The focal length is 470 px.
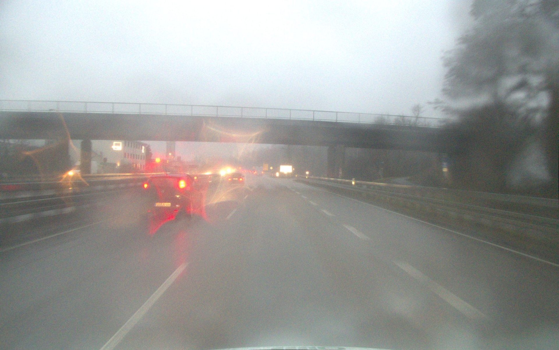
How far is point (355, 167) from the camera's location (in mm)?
35401

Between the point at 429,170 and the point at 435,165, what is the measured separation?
78cm

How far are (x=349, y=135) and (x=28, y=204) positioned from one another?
42247mm

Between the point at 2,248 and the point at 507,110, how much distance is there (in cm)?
2131

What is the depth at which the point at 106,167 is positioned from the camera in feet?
193

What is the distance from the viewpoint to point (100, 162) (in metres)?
58.6

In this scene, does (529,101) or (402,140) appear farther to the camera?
(402,140)

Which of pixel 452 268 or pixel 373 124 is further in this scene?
pixel 373 124

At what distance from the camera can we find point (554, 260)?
30.4 ft

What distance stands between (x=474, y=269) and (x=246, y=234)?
537cm

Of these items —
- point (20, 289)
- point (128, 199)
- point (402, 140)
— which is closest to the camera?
point (20, 289)

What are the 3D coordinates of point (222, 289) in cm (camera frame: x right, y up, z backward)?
(-80, -145, -612)

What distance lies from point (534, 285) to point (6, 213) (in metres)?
10.5

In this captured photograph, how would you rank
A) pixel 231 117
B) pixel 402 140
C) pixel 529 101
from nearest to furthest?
pixel 529 101 → pixel 231 117 → pixel 402 140

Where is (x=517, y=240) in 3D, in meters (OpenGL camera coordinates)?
(5.88, -1.64, -11.84)

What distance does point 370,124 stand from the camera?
4922cm

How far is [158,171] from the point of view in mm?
13532

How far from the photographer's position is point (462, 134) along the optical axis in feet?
158

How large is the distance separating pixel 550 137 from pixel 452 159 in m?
25.2

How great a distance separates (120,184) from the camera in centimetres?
1327

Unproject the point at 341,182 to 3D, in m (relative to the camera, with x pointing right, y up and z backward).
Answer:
(4.33, -0.75, -35.51)

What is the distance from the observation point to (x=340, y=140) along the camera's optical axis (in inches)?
2017

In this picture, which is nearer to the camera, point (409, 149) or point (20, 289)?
point (20, 289)
